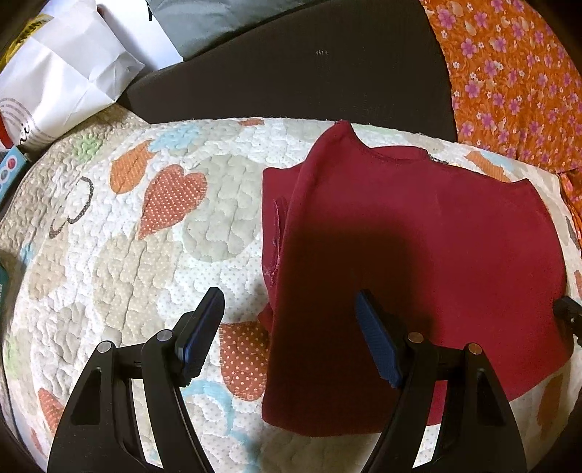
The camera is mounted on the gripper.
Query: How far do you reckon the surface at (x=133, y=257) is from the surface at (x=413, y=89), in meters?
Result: Just about 0.426 meters.
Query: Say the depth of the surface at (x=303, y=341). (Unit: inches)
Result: The camera is 4.6 inches from the surface at (x=303, y=341).
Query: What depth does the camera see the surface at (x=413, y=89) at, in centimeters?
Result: The surface at (x=413, y=89) sits about 24.5 centimeters away.
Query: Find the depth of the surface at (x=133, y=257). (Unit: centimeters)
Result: Close to 18.2 centimeters.
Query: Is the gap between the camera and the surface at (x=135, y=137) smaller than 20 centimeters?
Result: no
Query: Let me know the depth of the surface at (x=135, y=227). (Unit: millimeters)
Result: 199 millimeters from the camera.
